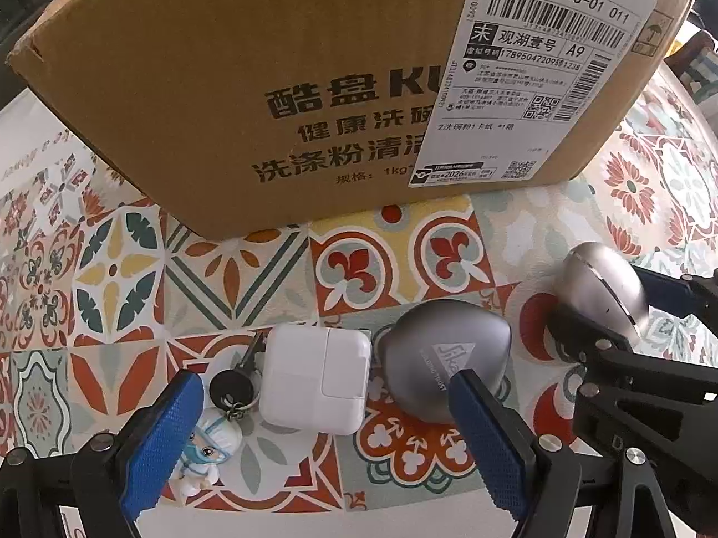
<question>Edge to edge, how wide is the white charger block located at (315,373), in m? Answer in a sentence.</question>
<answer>The true width of the white charger block located at (315,373) is 0.043 m.</answer>
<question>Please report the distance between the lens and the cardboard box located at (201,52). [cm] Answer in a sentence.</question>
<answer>From the viewpoint of this photo, the cardboard box located at (201,52) is 7.0 cm away.</answer>
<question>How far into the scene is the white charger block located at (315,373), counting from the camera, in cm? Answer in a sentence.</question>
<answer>Relative to the camera, the white charger block located at (315,373) sits at a depth of 13.2 cm.</answer>
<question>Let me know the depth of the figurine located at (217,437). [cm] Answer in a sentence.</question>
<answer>The camera is separated from the figurine located at (217,437) by 13.4 cm.</answer>
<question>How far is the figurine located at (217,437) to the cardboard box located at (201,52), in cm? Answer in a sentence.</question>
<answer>From the figurine located at (217,437) to the cardboard box located at (201,52) it is 14.5 cm.</answer>
